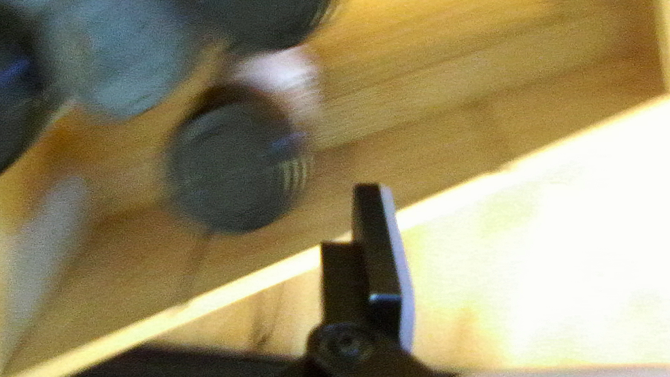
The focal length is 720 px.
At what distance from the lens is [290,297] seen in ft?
1.26

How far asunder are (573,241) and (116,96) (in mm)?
250

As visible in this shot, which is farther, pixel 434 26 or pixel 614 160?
pixel 614 160

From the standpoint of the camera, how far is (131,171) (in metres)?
0.34

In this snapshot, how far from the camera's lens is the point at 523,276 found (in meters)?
0.38

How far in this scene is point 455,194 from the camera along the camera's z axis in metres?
0.26

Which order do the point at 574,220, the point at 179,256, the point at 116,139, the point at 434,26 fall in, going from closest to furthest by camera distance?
the point at 179,256, the point at 434,26, the point at 116,139, the point at 574,220

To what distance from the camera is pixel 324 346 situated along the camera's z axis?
10.6 cm

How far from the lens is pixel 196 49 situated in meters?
0.20

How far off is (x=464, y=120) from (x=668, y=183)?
11.5cm

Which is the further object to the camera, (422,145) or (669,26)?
(422,145)

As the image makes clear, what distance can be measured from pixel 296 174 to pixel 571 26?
6.10 inches

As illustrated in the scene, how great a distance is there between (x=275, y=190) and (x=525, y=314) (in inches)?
8.32

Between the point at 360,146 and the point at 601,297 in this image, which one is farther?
the point at 601,297

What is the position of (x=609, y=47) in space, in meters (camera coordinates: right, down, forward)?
(0.117, -0.060, 0.311)

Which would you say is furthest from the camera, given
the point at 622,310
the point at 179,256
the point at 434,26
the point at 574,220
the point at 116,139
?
the point at 622,310

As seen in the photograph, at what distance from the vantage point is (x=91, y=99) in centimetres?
20.4

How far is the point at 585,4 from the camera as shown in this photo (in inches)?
11.96

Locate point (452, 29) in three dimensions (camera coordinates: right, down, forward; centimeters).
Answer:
(5.0, -6.9, 30.9)

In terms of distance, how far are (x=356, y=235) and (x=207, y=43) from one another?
97 millimetres

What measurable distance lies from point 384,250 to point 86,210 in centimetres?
25.2

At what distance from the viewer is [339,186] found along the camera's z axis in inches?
11.58

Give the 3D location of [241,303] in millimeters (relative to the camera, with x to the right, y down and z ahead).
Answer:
(-51, 62, 386)
